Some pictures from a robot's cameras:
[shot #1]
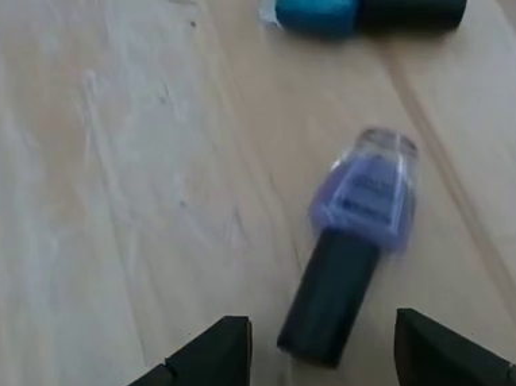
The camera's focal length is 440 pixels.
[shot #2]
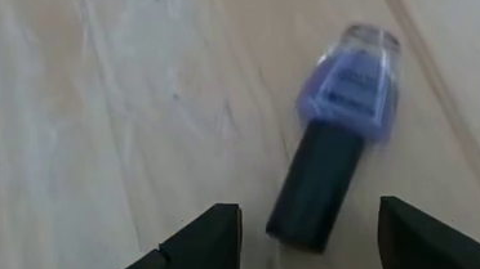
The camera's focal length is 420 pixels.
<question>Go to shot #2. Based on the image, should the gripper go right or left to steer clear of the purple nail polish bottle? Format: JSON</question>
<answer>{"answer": "left"}</answer>
